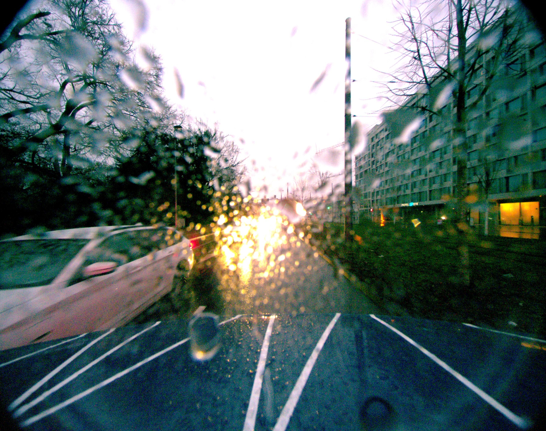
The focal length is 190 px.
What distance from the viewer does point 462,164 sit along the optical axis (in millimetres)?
35938

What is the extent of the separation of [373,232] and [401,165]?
47.9 m

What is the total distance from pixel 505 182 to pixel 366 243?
3612cm

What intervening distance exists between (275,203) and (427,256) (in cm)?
5195

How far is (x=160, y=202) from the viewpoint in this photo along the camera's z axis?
14.4 meters

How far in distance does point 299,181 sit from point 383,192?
51.9 meters

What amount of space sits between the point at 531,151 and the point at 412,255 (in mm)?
36607

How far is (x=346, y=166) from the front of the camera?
8.28 m

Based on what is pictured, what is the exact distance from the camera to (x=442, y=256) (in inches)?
280

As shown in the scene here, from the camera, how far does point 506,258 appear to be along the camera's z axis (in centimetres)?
672

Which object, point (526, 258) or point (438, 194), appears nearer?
point (526, 258)

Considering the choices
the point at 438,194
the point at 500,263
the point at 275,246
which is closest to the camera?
the point at 500,263

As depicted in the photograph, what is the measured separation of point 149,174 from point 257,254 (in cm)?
956

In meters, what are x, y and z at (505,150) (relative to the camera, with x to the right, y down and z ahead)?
(35.42, -10.21, 29.35)

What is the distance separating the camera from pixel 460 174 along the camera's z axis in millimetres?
36668

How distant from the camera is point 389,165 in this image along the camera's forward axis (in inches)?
2306

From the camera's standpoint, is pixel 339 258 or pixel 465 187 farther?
pixel 465 187

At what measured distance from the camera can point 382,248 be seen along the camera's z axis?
917cm

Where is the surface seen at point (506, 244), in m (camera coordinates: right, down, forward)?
(11.75, 1.38, 9.69)

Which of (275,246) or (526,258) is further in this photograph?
(275,246)

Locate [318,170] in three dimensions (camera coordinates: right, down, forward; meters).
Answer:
(3.10, -3.30, 13.46)

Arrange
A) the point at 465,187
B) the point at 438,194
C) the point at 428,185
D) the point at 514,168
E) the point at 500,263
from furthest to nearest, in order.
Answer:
the point at 428,185
the point at 438,194
the point at 465,187
the point at 514,168
the point at 500,263

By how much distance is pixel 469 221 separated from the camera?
28.3m
